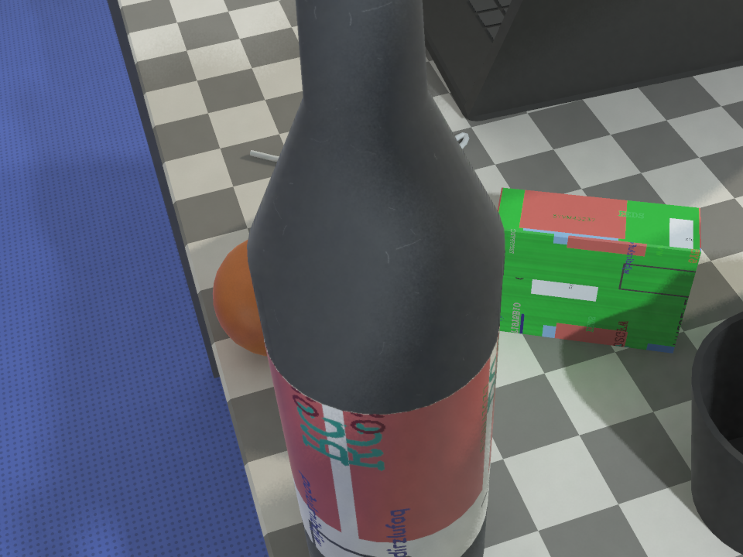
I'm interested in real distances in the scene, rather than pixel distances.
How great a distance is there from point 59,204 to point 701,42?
128.1 centimetres

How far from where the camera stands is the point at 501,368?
1.587 ft

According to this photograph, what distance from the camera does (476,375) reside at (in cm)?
29.6

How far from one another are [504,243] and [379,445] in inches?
2.89

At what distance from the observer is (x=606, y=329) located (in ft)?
1.577

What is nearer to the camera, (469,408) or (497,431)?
(469,408)

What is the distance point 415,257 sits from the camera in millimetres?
254

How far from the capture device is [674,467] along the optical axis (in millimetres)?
441

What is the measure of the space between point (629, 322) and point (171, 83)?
1.174 feet

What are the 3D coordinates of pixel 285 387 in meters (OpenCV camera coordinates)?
(-0.027, 0.034, 0.303)

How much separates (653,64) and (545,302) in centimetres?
21.0

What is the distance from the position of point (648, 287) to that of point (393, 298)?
232mm

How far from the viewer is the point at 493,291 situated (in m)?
0.277

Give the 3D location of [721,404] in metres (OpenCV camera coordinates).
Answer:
(0.153, 0.055, 0.425)

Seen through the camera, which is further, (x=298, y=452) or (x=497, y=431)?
(x=497, y=431)

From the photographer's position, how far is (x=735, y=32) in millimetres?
584

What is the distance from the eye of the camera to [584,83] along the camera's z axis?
0.602m

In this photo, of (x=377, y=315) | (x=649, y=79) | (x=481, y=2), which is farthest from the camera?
(x=481, y=2)

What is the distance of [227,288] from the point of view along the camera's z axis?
0.464 m

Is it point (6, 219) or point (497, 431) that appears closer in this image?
point (497, 431)

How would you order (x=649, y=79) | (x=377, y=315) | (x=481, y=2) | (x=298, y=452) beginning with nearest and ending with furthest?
1. (x=377, y=315)
2. (x=298, y=452)
3. (x=649, y=79)
4. (x=481, y=2)

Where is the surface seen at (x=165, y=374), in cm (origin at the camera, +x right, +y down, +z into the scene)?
(-29.3, 13.7, 138.3)

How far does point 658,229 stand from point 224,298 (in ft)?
0.670
